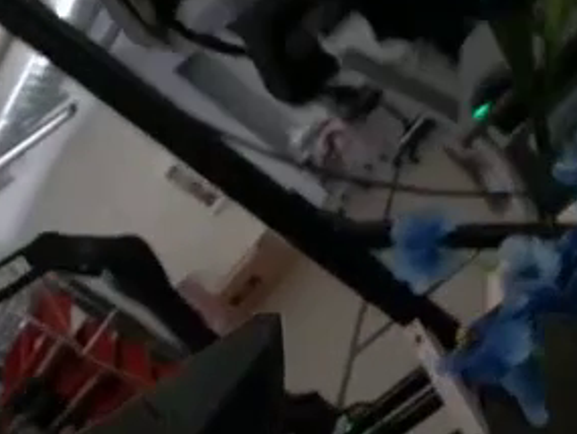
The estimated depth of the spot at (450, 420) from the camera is 70.0 cm.
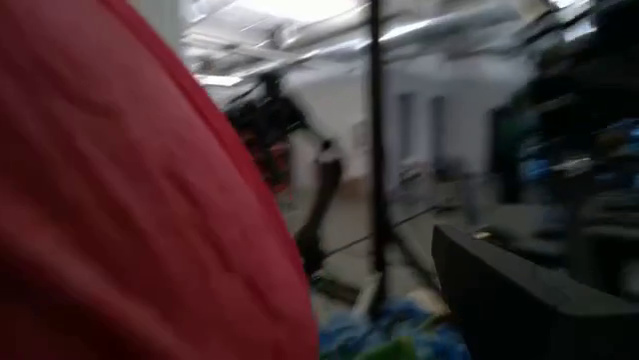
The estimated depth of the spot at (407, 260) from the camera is 68.9 cm.
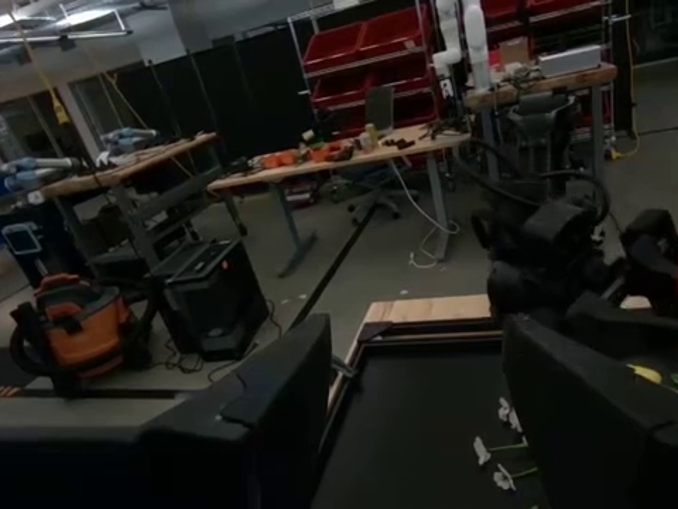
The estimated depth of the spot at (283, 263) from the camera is 361.8 cm.
